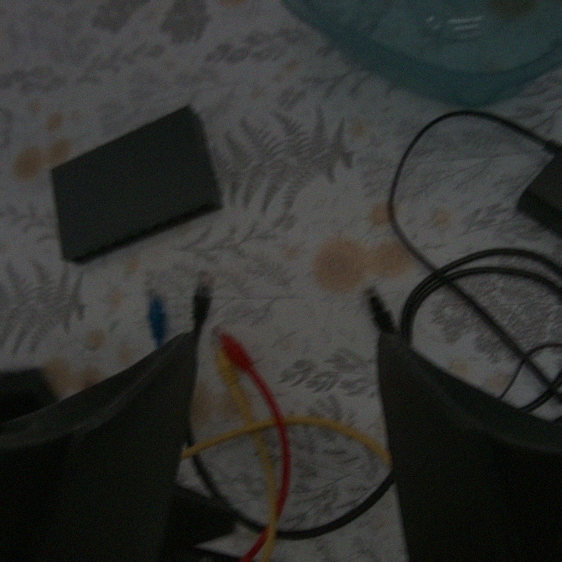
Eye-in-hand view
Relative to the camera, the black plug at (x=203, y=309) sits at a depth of 39.8cm.
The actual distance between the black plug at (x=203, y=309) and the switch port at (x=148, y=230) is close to 9.3cm.
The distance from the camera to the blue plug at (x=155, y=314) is 40.3cm.
